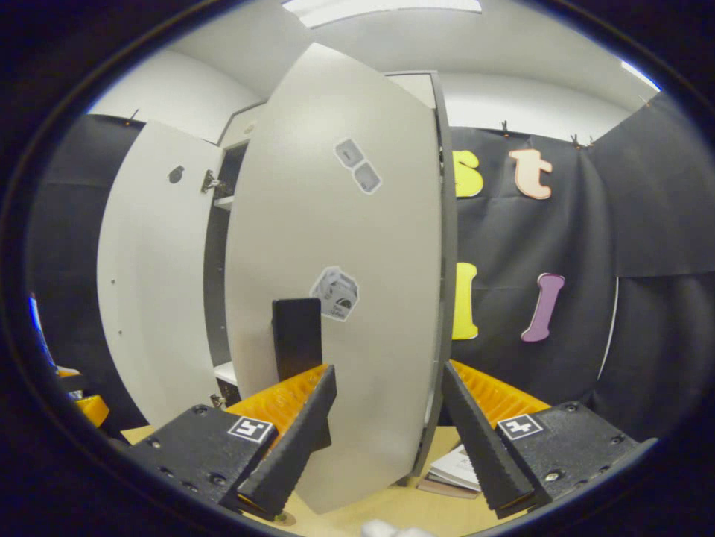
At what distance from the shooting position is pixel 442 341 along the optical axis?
29.9 cm

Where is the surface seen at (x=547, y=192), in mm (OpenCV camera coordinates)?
(746, -354, 683)

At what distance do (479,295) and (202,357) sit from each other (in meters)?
0.879

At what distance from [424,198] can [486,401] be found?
0.266m

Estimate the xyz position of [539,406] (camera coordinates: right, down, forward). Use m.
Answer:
(0.080, 0.071, 0.066)

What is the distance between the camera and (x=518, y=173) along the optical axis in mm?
738

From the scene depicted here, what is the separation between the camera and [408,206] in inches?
10.97

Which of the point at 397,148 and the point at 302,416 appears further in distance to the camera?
the point at 397,148

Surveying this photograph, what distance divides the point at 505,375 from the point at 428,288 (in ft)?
2.526

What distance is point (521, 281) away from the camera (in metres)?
0.715

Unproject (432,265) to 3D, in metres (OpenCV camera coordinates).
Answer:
(0.093, -0.005, 0.287)

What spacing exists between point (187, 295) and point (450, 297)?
50.4cm

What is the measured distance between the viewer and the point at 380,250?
27.0 centimetres

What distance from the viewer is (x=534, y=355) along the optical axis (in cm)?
66.6

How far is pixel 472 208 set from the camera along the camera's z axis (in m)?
0.806

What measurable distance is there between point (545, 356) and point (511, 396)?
906mm

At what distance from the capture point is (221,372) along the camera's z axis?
17.66 inches

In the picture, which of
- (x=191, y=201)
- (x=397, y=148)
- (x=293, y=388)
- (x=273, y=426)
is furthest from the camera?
(x=191, y=201)

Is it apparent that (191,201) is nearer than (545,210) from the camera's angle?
Yes

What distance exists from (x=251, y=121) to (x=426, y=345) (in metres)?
0.663

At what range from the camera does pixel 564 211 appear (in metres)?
0.651

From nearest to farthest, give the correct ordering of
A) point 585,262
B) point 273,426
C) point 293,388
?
point 273,426, point 293,388, point 585,262

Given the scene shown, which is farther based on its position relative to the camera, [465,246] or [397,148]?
[465,246]
